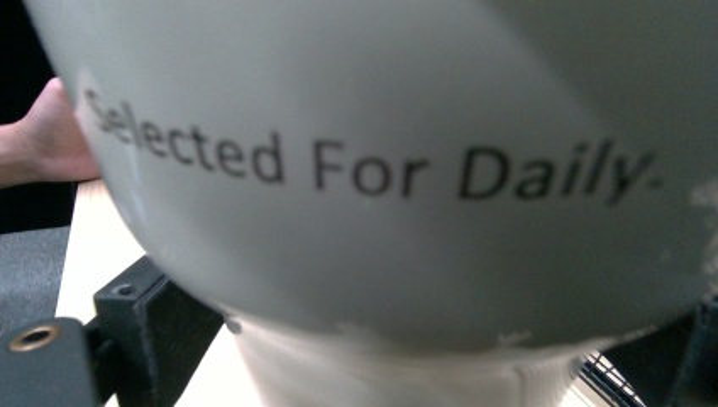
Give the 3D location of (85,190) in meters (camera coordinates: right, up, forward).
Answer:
(-0.254, 0.012, 0.340)

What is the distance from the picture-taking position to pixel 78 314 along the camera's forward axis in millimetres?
215

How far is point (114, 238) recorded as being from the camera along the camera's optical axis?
0.916 ft

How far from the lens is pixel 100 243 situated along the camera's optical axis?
274 millimetres

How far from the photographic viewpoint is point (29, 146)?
31.2 cm

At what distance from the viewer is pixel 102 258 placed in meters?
0.259

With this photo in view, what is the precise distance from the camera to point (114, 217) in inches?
11.90

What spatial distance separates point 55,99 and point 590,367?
41.8 centimetres

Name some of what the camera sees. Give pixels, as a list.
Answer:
- tumbler (373, 170)

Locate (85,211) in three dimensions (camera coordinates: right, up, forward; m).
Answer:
(-0.232, -0.007, 0.310)

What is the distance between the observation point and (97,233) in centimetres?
28.4

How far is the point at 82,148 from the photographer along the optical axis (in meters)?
0.333
